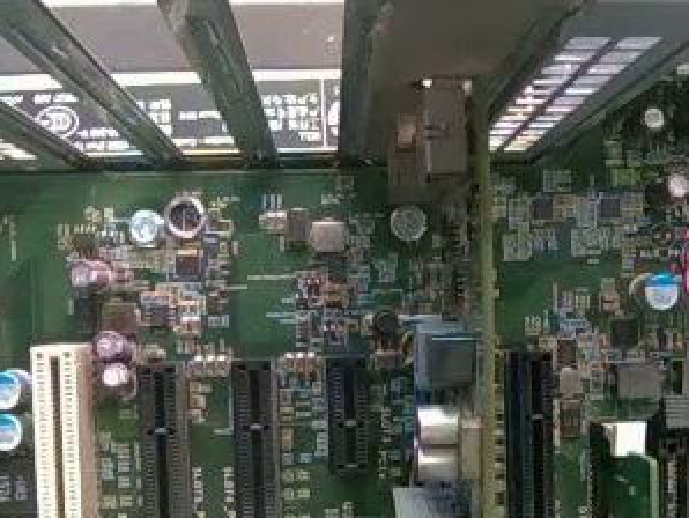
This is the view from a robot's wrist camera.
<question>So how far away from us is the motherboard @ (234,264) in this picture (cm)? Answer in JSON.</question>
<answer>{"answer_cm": 20.7}</answer>
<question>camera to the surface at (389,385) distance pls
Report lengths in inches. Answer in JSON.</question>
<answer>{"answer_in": 8.1}</answer>
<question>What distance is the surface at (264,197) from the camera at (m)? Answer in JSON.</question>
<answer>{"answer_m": 0.208}</answer>
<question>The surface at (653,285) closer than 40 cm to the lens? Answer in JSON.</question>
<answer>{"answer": true}</answer>
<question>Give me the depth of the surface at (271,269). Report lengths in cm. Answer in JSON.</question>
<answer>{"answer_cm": 20.7}</answer>
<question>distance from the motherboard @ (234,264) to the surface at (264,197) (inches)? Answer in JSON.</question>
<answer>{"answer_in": 0.6}</answer>
